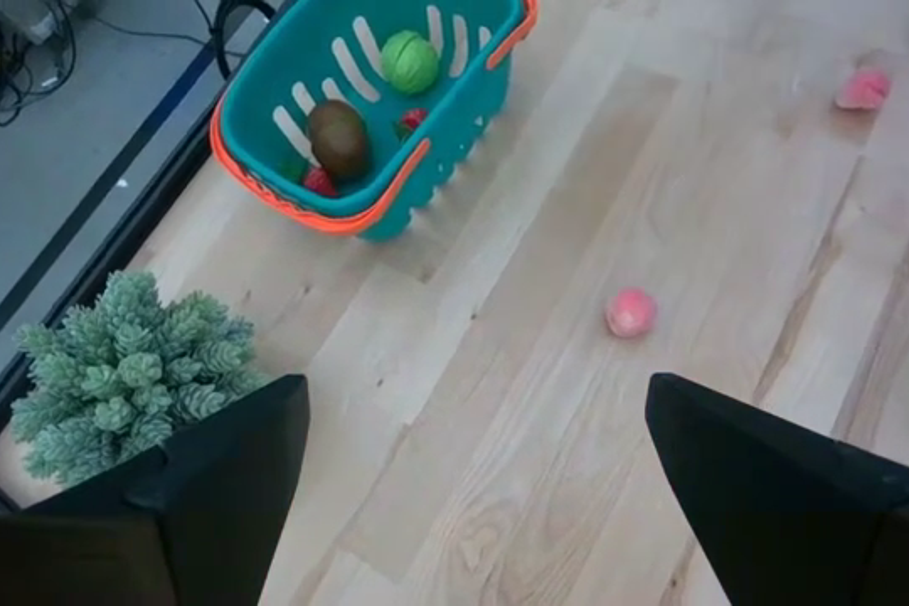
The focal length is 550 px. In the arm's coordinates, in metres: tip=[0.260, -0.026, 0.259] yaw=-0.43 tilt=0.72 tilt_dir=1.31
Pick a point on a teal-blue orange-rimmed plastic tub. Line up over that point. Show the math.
Teal-blue orange-rimmed plastic tub: pixel (312, 64)
Spot straight below the gripper: (511, 479)
Gap right in the picture: about -0.141 m
Gap up in the picture: about 0.318 m
Picture right, in the arm's axes = (cos(yaw), sin(yaw)) = (cos(-0.43), sin(-0.43)) = (0.909, -0.417)
Picture up, in the arm's axes = (-sin(yaw), cos(yaw)) = (0.417, 0.909)
Move = gap right * picture right + gap up * picture up = -0.141 * (0.909, -0.417) + 0.318 * (0.417, 0.909) = (0.004, 0.348) m
Target = tip + move = (0.260, -0.026) + (0.004, 0.348) = (0.264, 0.322) m
Length of the move = sqrt(0.004^2 + 0.348^2) = 0.348 m
Lined up to begin with (within 0.02 m)? 0.348 >= 0.02, so no
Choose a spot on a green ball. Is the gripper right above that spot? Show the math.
Green ball: pixel (408, 53)
Spot straight below the gripper: (511, 479)
Gap right in the picture: about -0.065 m
Gap up in the picture: about 0.334 m
Picture right, in the arm's axes = (cos(yaw), sin(yaw)) = (cos(-0.43), sin(-0.43)) = (0.909, -0.417)
Picture up, in the arm's axes = (-sin(yaw), cos(yaw)) = (0.417, 0.909)
Move = gap right * picture right + gap up * picture up = -0.065 * (0.909, -0.417) + 0.334 * (0.417, 0.909) = (0.080, 0.331) m
Target = tip + move = (0.260, -0.026) + (0.080, 0.331) = (0.340, 0.305) m
Length of the move = sqrt(0.080^2 + 0.331^2) = 0.341 m
Lined up (within 0.02 m)? 0.341 >= 0.02, so no
